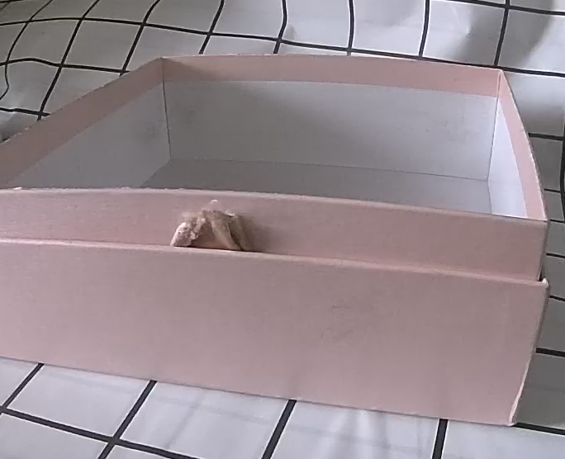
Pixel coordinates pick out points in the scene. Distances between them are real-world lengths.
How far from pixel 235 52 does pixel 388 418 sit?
0.277 metres

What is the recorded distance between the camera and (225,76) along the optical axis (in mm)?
340

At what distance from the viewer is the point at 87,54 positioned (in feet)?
1.287

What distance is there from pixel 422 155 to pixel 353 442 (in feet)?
0.641

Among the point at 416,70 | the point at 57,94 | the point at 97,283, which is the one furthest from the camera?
the point at 57,94

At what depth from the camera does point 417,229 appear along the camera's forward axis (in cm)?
15.1

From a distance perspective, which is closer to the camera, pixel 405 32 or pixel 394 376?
pixel 394 376

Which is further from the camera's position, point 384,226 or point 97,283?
point 97,283

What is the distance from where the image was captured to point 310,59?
1.069ft

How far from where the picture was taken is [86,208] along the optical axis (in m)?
0.172

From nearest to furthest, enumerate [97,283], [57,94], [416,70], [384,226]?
1. [384,226]
2. [97,283]
3. [416,70]
4. [57,94]

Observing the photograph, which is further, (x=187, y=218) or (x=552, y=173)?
(x=552, y=173)

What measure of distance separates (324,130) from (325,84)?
2.5cm

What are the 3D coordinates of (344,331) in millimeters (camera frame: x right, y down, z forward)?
(17, 28, 168)

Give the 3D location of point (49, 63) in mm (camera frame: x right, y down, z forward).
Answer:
(-157, -118, 392)

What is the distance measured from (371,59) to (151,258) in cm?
19.5

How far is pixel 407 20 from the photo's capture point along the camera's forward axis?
343 mm

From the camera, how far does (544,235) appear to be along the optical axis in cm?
14.3

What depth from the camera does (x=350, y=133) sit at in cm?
33.2

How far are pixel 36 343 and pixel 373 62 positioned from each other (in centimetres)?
21.7

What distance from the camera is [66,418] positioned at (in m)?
0.184

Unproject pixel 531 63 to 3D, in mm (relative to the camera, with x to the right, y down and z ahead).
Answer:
(140, -102, 332)
